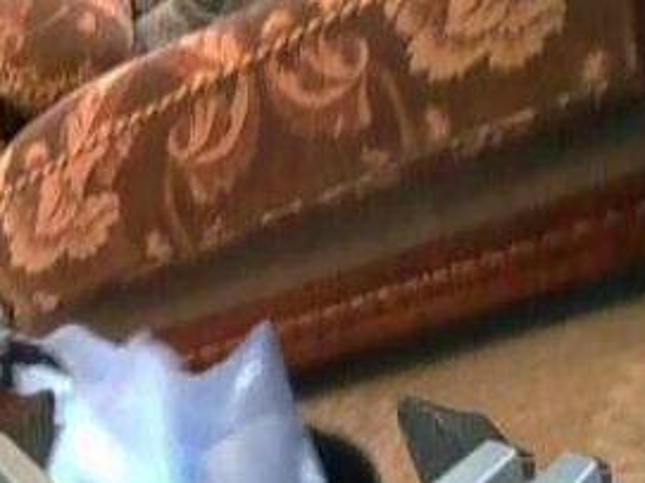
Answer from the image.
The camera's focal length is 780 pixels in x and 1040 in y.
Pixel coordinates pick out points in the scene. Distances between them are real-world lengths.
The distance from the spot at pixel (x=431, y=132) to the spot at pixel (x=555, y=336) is 32.1 cm.
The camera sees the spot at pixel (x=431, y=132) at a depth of 100.0 cm.
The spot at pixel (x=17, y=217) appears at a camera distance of 108.9 cm.
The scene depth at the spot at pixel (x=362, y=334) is 114.8 cm.
